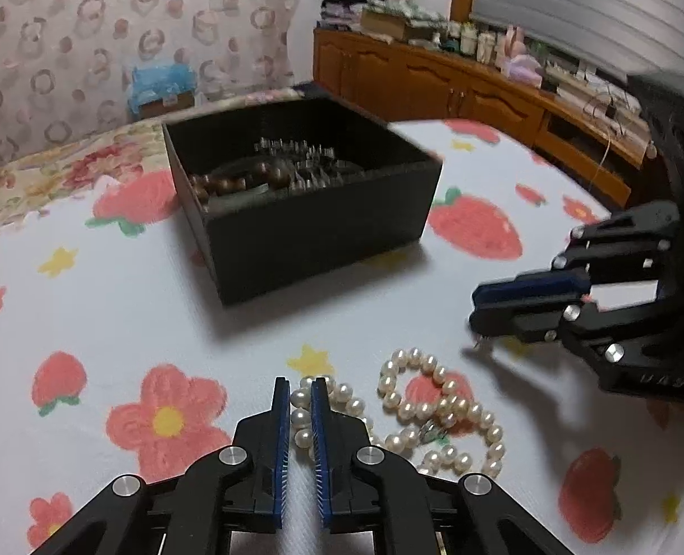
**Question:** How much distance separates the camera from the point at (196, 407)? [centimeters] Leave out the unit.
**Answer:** 12.7

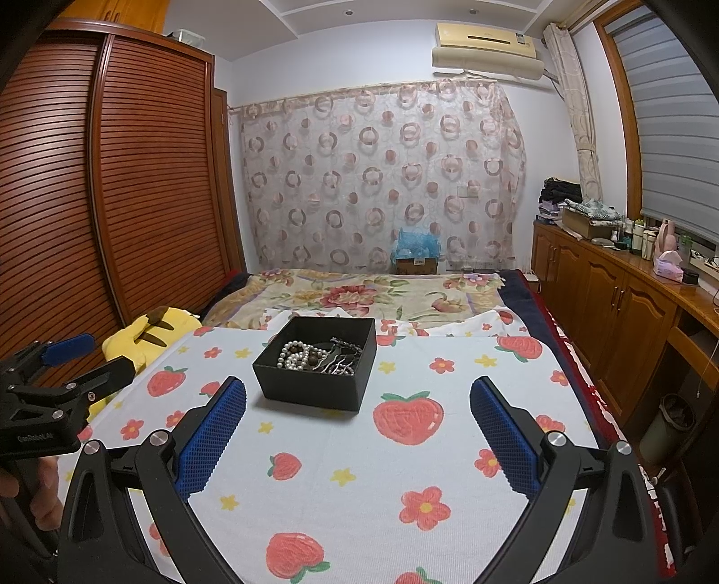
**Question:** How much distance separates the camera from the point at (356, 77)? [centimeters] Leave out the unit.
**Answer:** 164.4

